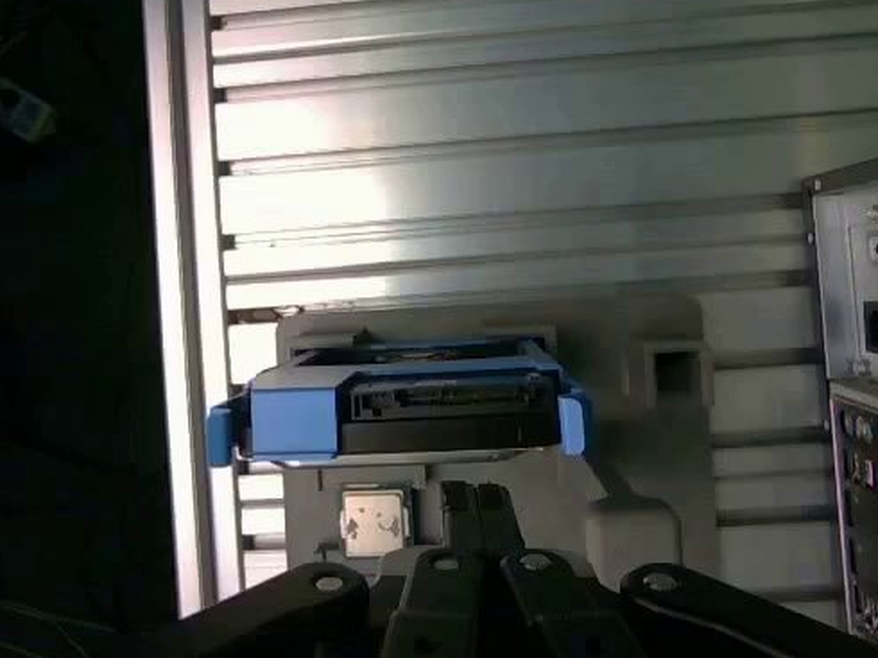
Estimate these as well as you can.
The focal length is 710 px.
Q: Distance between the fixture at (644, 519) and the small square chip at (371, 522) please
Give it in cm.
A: Roughly 16.9 cm
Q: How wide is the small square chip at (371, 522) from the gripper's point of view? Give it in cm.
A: Roughly 3.5 cm
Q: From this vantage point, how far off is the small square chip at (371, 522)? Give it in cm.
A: Roughly 34.9 cm
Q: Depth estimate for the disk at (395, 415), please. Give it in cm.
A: Roughly 21.5 cm
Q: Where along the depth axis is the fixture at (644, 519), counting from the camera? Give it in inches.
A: Roughly 8.6 in
